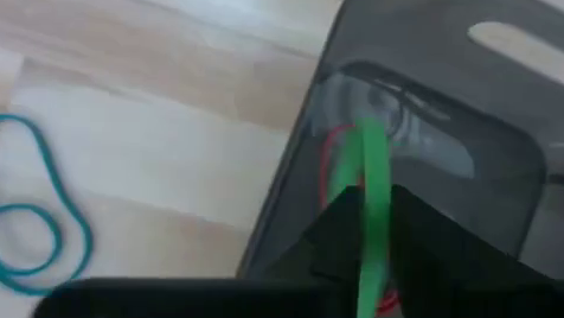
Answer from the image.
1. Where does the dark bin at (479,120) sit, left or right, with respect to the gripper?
Right
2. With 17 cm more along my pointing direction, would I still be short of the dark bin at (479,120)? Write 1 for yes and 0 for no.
0
